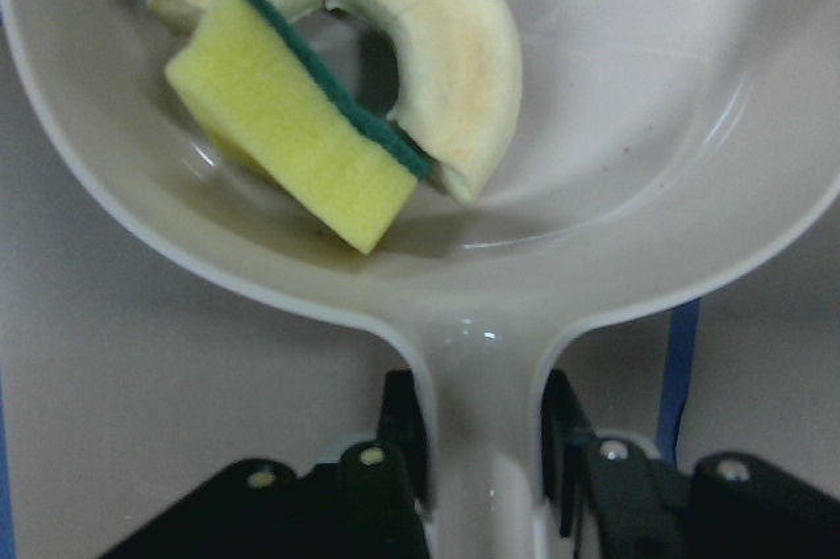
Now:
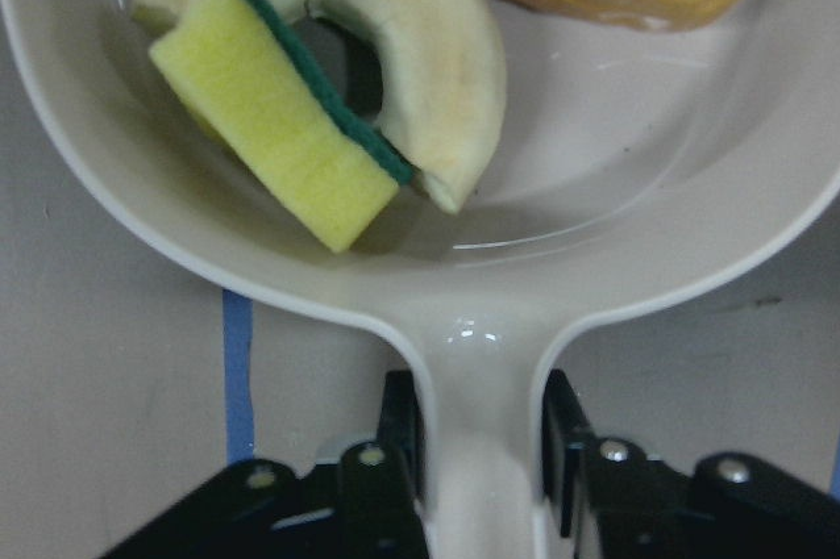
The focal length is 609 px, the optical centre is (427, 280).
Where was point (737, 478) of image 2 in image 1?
on the gripper
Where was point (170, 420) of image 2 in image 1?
hidden
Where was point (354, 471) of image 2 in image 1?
on the gripper
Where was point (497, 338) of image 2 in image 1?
moved
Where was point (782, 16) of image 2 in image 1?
out of view
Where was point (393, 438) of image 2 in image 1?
on the gripper
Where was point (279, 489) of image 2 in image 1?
on the gripper
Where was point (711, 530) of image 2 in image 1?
on the gripper
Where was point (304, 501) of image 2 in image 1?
on the gripper
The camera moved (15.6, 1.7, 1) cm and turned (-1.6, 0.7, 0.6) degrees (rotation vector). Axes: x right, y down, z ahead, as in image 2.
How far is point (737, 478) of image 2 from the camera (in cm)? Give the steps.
Match in image 1: it moves with the camera, so can't triangulate
Estimated depth ≈ 10.0 cm
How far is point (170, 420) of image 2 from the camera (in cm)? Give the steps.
Match in image 1: hidden, so can't triangulate
Estimated depth ≈ 20.8 cm
